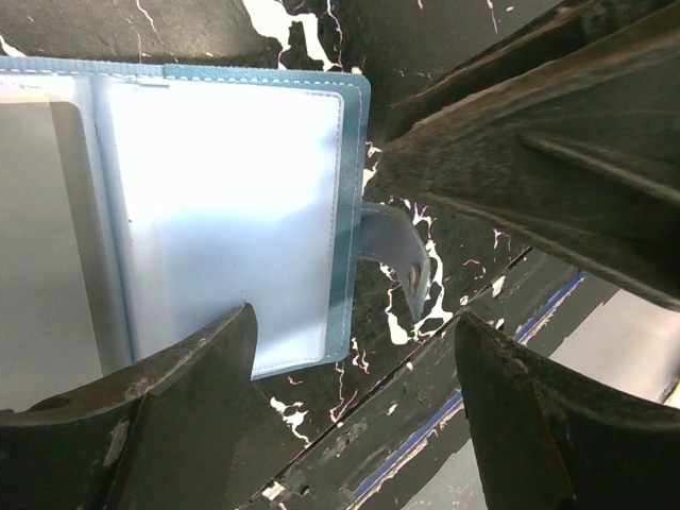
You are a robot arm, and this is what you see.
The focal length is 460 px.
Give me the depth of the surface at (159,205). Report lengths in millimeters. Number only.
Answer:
126
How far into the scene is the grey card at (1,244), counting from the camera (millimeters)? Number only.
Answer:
110
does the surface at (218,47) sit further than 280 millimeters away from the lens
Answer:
no
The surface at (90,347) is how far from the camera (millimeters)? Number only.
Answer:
130
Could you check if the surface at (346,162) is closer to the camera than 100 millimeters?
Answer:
no
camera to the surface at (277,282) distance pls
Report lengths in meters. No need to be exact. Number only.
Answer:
0.16
